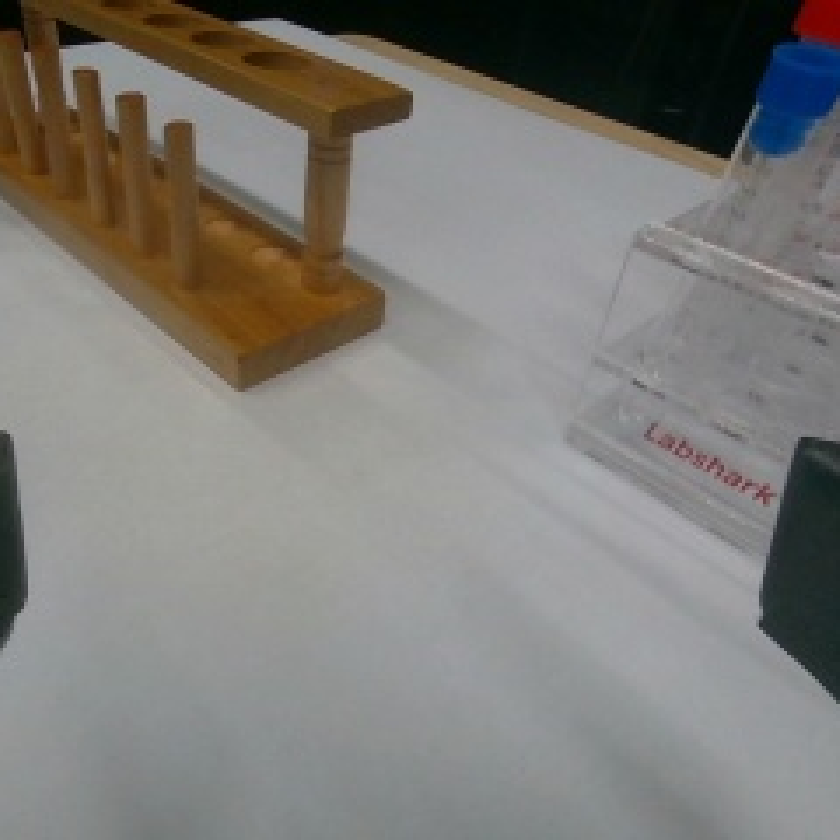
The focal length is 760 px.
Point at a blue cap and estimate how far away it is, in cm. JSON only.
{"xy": [803, 85], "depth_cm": 16.2}
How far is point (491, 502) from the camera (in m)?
0.218
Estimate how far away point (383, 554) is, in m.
0.201
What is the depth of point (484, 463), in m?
0.231
